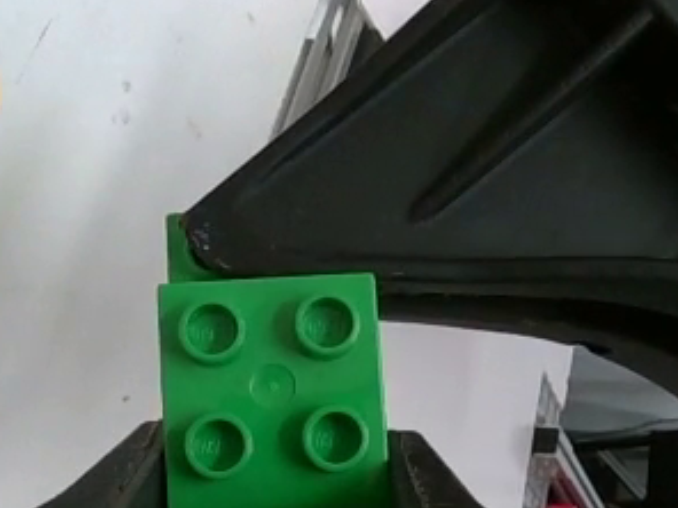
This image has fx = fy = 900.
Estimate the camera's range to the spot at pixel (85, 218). 16.0 inches
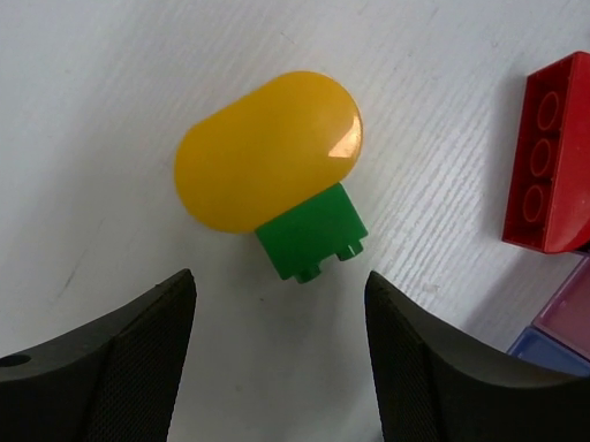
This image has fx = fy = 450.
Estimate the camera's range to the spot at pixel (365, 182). 6.8 inches
